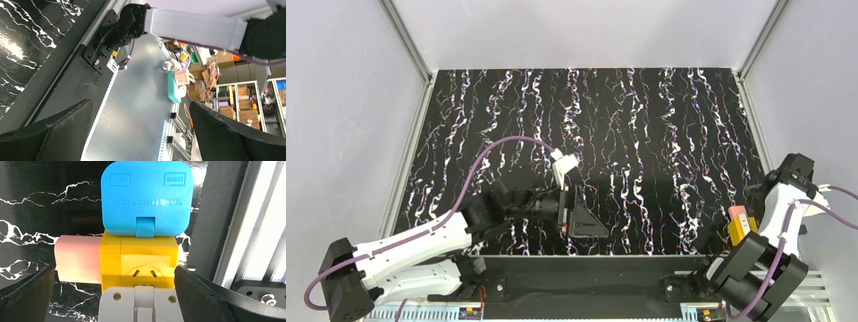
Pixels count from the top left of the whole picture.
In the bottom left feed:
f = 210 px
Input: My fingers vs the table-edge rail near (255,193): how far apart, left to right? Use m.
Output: Something like 0.128 metres right.
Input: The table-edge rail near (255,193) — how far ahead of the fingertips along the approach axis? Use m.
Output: Around 0.075 metres to go.
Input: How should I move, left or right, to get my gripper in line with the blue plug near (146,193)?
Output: Looks like right.
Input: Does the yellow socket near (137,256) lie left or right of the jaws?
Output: The yellow socket near (137,256)? right.
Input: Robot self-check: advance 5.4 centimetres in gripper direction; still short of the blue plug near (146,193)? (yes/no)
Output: no
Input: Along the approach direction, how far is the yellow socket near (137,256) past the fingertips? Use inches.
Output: About 0.5 inches.
